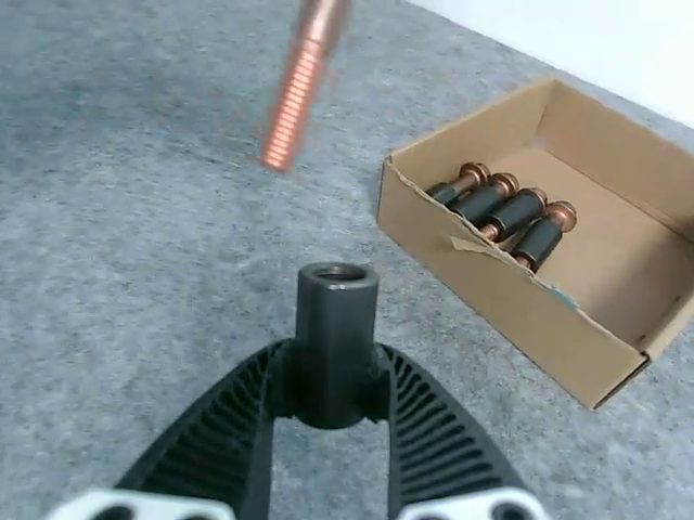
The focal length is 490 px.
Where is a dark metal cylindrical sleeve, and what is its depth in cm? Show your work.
Location: (333, 351)
Opposite edges: (331, 428), (336, 264)
Size in the image = sqrt((336 - 331)^2 + (428 - 264)^2) = 164 px
Physical size ≈ 3.8 cm
Depth = focal length * physical size / size in the image = 490 * 3.8 / 164 = 11.4 cm
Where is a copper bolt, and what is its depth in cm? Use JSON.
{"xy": [321, 21], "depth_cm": 11.3}
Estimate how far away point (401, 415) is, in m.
0.098
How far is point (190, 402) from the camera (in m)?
0.214
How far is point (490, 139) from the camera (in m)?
0.316
